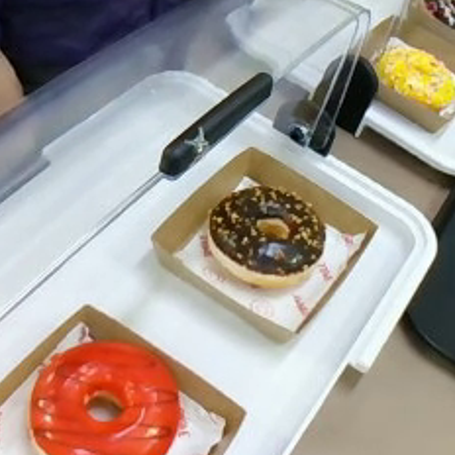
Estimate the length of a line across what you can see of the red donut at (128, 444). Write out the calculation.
Real size ≈ 9.3 cm
Edges: (32, 391), (179, 425)
Size in pixels = sqrt((179 - 32)^2 + (425 - 391)^2) = 151 px
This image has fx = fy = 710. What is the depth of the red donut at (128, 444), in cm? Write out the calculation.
Distance from the camera = focal length * real size / size in pixels = 710 * 9.3 / 151 = 43.7 cm
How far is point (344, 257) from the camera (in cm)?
57.3
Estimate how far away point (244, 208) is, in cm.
56.0
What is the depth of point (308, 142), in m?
0.605
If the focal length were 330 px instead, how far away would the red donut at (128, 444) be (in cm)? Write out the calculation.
Distance from the camera = focal length * real size / size in pixels = 330 * 9.3 / 151 = 20.3 cm
